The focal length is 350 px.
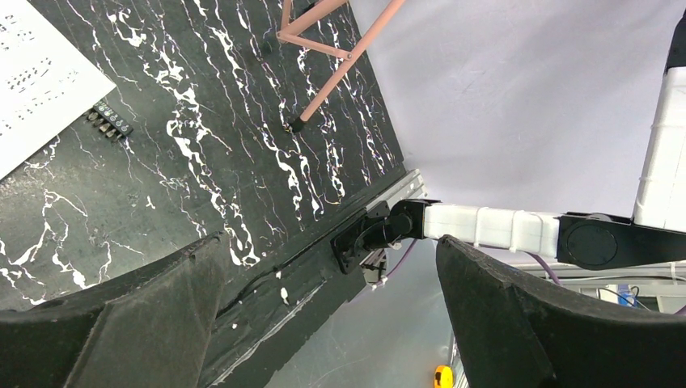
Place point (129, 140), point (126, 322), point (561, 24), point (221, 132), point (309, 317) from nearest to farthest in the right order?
point (126, 322)
point (129, 140)
point (221, 132)
point (309, 317)
point (561, 24)

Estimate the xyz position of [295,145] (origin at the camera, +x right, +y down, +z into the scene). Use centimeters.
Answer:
(-6.9, -8.8, 58.7)

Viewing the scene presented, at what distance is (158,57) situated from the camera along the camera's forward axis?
1.408 feet

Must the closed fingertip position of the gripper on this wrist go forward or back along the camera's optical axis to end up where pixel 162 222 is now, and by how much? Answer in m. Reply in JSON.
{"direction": "forward", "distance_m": 0.252}

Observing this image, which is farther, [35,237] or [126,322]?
[35,237]

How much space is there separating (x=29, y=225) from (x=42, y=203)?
0.023m

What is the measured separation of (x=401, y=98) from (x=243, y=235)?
1.769 feet

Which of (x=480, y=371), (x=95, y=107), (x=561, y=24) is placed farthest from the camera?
(x=561, y=24)

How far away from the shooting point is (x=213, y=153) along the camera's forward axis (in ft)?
1.528

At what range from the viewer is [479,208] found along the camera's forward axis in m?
0.526

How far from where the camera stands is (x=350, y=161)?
0.696 metres

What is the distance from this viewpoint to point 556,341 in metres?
0.068

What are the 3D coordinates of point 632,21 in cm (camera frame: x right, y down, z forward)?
(48.7, -29.0, 56.9)

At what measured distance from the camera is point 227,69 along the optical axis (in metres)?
0.507

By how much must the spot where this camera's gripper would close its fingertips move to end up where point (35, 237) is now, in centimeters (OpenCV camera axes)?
(-27.2, 1.9, 16.5)

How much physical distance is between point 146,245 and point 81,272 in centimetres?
6.5

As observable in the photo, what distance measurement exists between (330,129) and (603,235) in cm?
45.0

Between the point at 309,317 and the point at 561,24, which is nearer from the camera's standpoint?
the point at 309,317

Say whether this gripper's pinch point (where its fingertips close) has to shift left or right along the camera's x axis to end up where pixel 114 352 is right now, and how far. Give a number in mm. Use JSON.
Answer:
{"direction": "left", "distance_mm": 45}

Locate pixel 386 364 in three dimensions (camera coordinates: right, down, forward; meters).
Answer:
(0.097, 0.325, 0.679)

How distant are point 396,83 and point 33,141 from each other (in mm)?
703

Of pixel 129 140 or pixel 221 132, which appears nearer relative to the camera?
pixel 129 140

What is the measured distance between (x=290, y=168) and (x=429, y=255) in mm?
484

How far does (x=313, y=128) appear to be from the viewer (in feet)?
2.060

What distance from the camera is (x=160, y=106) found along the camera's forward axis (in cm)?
42.2

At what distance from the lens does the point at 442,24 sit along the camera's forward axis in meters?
0.724

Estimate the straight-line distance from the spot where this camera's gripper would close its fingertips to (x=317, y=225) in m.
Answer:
0.449
